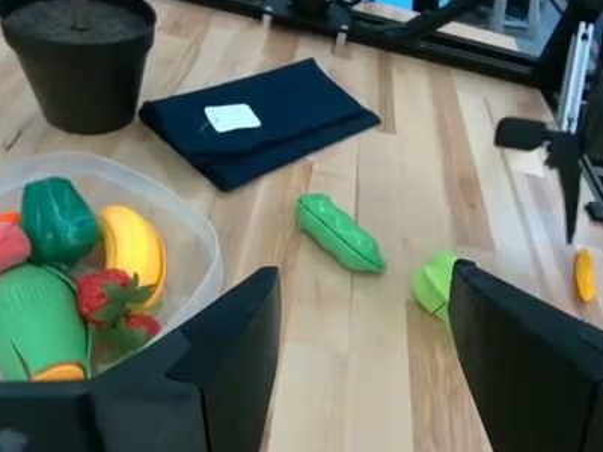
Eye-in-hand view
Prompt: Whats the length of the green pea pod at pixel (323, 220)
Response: 8.8 cm

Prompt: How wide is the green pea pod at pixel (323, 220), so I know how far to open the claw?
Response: 3.1 cm

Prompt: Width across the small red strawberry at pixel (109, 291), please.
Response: 2.7 cm

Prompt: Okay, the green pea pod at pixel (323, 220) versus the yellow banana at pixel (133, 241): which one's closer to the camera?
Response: the yellow banana

